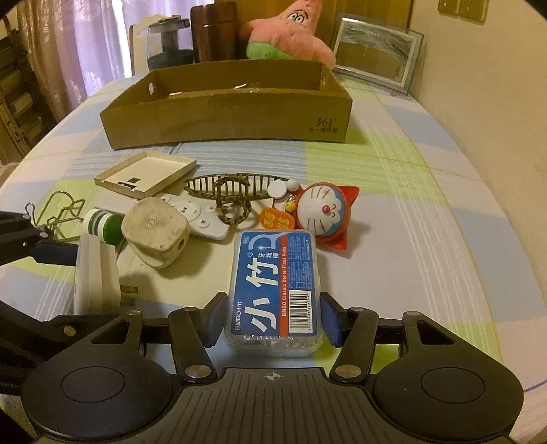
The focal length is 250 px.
Depth of the floss box seen at <273, 287> from the viewer?
0.135 m
Range to the cardboard box seen at <225, 106>?
0.272 m
Give the depth of the point at <66, 259> relative to the camera.
0.143 m
I want to know how far the point at <104, 152> is from the camera.
0.307 m
Length of the straight line joining the floss box seen at <273, 287> and the cardboard box seen at <225, 106>?
0.234 m
I want to know how far the point at <66, 259> is from the point at <225, 155>.
0.209 m
I want to know how far the point at <409, 80> is from the camera.
0.440 m
Compare the depth of the point at <225, 155> and the point at <377, 92>. Which is farther?
The point at <377, 92>
